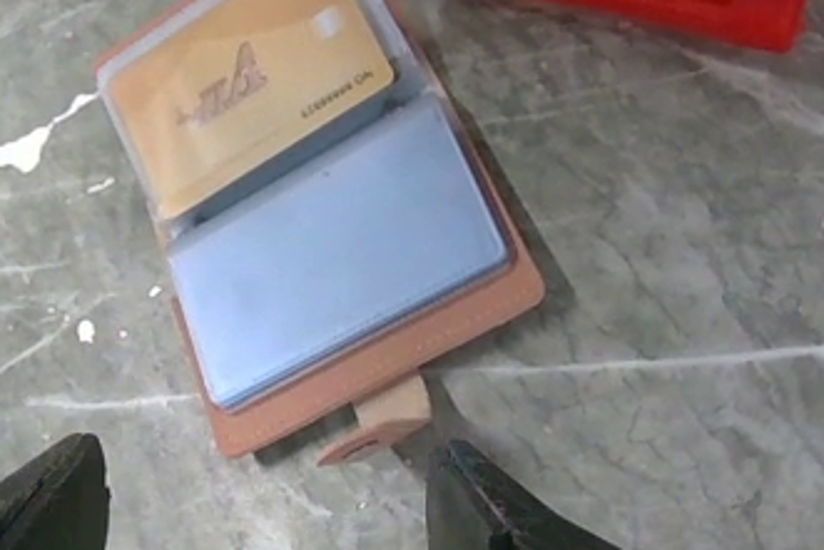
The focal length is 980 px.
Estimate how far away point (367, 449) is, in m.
0.280
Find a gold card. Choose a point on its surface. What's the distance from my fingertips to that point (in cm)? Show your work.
Where the fingertips would meet: at (282, 449), depth ≈ 14.9 cm
Gold card: at (280, 58), depth ≈ 30.2 cm
Ahead = object depth − fingertip depth = 30.2 − 14.9 = 15.3 cm
Right of the fingertips ≈ -0.4 cm
Down from the fingertips ≈ -10.3 cm
Distance = √(ahead² + right² + down²) = √(15.3² + (-0.4)² + (-10.3)²) = 18.4 cm
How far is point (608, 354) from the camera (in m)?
0.258
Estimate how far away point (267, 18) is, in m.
0.305
